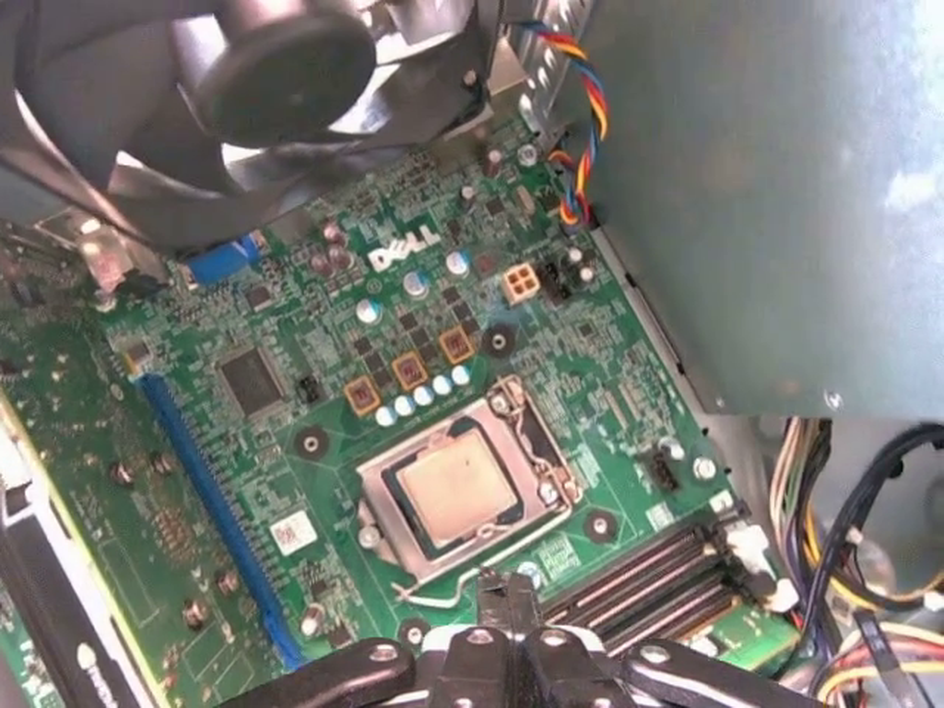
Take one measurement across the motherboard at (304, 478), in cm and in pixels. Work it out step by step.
Real size ≈ 18.9 cm
Opposite edges: (79, 536), (675, 384)
Size in the image = √((675 − 79)² + (536 − 384)²) = 615 px
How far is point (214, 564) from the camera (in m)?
0.18
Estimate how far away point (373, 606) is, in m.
0.20
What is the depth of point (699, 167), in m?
0.15
